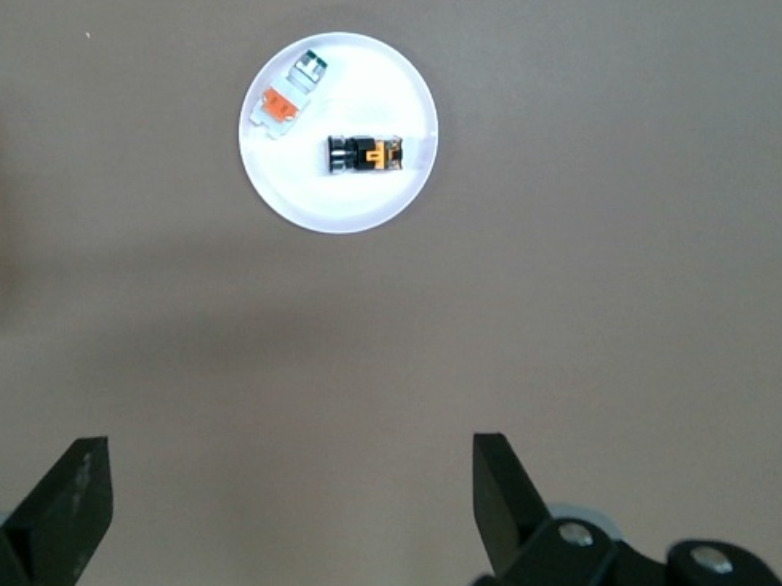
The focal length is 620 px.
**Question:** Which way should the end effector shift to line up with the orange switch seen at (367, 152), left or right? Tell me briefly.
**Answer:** The orange switch seen at (367, 152)? right.

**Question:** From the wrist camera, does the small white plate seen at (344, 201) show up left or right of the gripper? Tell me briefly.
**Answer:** That's right.

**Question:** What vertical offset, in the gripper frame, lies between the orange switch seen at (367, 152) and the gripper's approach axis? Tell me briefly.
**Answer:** It's 3.0 inches up.

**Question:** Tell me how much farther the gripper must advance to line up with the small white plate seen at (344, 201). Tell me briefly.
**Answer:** 17.2 inches forward.

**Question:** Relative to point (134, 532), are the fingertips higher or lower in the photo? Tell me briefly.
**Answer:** The fingertips are higher in the photo.

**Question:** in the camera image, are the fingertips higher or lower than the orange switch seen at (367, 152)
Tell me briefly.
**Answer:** In the camera image, the fingertips appear lower than the orange switch seen at (367, 152).

